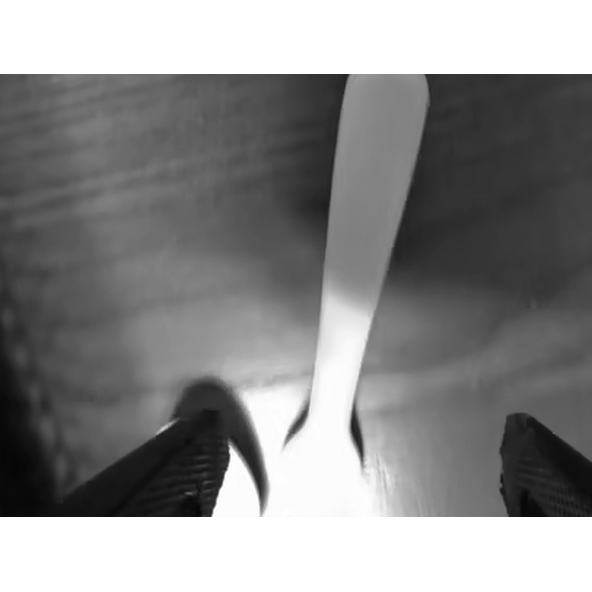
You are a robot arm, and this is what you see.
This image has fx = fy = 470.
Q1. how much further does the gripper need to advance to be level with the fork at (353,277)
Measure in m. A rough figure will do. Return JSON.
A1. {"estimate_m": 0.05}

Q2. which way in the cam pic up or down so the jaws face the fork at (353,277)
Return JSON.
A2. {"estimate": "up"}

